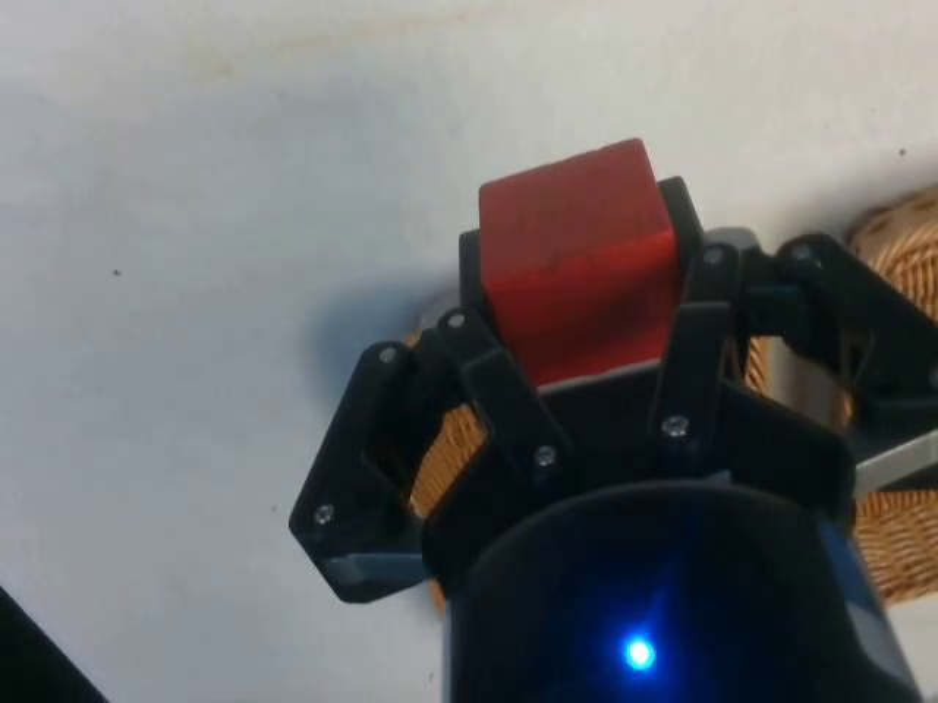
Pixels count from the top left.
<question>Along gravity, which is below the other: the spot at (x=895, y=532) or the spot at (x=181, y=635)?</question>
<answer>the spot at (x=181, y=635)</answer>
